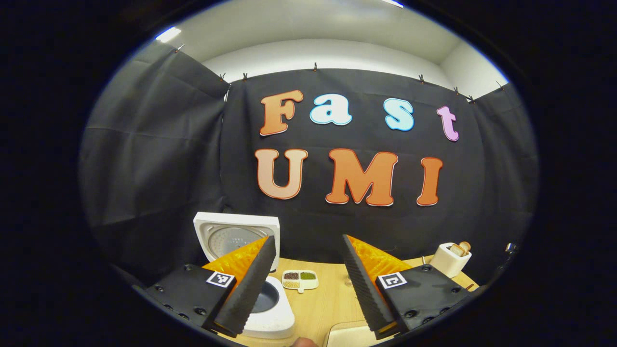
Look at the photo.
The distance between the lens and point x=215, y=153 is 955 mm.
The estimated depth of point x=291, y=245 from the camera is 857 mm.
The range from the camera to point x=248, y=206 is 1033 mm.
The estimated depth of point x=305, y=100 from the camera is 866 mm.
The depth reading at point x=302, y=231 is 840 mm.
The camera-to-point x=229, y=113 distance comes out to 1004 mm.
